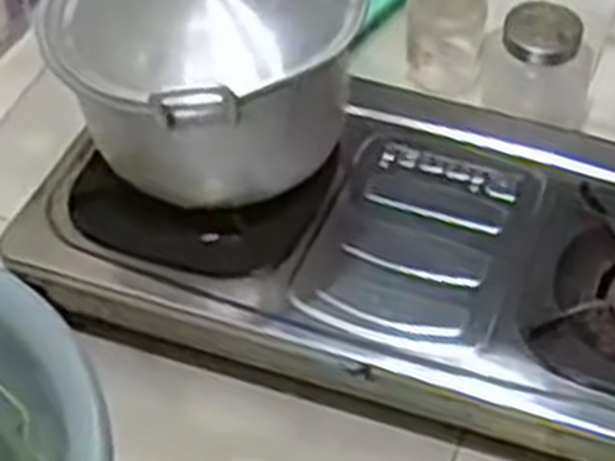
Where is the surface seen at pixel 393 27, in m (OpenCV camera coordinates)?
(0.100, -0.237, 1.353)

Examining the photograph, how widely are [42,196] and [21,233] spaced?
41 millimetres

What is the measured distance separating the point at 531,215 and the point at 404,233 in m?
0.115

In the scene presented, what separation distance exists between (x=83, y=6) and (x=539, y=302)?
1.463ft

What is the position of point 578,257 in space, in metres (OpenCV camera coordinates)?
(0.238, 0.023, 0.998)

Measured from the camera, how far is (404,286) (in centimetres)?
100.9

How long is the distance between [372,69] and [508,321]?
0.482 meters

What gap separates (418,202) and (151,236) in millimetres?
243

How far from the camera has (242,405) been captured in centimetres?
105.0

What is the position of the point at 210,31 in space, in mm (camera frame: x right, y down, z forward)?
(-78, -162, 965)

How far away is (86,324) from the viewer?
1.057 metres

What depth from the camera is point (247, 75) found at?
972 millimetres

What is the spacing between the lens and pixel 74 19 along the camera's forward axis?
0.965m

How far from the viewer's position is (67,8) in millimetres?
965

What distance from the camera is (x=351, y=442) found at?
1.037 meters

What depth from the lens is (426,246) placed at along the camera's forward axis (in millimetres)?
1026

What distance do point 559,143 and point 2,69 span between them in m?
0.639

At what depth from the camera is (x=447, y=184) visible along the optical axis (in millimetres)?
1071
